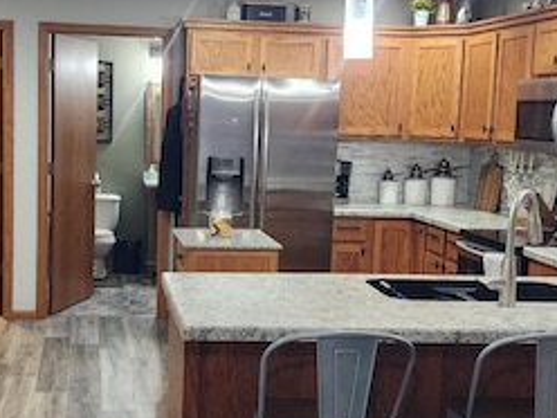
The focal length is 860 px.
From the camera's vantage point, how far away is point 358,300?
2930mm

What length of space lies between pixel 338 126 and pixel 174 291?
9.89 feet

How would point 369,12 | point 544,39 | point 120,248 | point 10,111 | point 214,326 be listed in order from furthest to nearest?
point 120,248 → point 10,111 → point 544,39 → point 369,12 → point 214,326

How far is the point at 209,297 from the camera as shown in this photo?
2834 mm

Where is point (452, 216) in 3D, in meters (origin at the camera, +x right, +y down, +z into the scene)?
(1.10, 0.05, 5.60)

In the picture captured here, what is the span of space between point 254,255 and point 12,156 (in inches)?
92.5

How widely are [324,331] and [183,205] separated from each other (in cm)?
342

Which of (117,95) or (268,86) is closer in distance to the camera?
(268,86)

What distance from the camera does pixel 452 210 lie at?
6105 mm

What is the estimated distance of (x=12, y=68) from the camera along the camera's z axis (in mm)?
5737

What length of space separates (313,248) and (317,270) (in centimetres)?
15

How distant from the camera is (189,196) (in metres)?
5.59

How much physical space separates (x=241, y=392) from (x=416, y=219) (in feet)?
10.6

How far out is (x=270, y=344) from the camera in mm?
2498

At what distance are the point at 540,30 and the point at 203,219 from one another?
2.30 meters

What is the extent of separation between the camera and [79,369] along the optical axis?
16.0 feet

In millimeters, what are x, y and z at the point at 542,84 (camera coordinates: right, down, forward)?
(1401, -668, 4731)

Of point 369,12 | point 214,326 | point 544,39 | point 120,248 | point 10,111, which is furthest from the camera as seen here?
point 120,248

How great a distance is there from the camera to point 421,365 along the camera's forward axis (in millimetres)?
2769

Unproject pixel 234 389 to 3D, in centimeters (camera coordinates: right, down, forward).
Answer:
(-14, 56, 267)

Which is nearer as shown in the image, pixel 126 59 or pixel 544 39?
pixel 544 39

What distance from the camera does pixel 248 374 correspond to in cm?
268

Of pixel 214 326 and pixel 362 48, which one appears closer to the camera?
pixel 214 326
